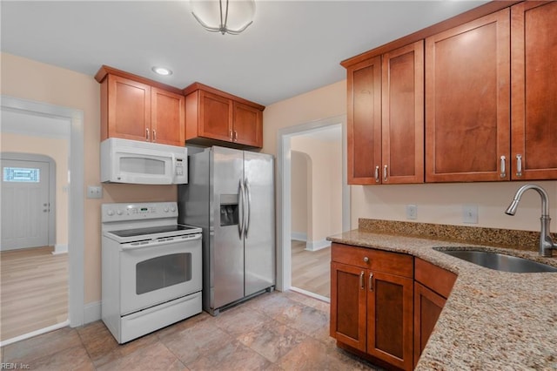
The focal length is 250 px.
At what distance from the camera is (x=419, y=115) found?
6.15ft

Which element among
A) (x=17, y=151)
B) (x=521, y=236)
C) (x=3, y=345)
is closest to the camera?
(x=521, y=236)

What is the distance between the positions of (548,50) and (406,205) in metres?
1.30

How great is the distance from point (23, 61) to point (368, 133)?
303cm

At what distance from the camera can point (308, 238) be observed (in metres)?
5.45

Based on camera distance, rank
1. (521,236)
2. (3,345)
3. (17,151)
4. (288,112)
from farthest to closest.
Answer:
(17,151) → (288,112) → (3,345) → (521,236)

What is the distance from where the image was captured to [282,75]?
8.45 feet

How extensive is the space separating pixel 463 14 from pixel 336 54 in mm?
881

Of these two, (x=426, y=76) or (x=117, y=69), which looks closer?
(x=426, y=76)

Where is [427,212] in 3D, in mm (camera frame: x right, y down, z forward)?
(1247, 222, 2129)

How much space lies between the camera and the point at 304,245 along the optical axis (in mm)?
5824

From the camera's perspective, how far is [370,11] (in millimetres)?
1665

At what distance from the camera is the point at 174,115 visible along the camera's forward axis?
9.43 feet

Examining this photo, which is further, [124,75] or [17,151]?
[17,151]

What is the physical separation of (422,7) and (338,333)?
235 centimetres

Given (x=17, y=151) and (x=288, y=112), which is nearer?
(x=288, y=112)

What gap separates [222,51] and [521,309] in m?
2.35

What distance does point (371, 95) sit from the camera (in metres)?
2.13

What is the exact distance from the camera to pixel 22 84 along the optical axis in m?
2.20

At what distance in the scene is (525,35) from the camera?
150 centimetres

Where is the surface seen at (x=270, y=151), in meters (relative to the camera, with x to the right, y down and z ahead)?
(-0.11, -0.45, 3.42)

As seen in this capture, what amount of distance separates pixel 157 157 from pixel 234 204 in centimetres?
93

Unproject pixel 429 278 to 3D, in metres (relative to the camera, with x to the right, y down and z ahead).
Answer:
(0.87, 0.53, 1.46)
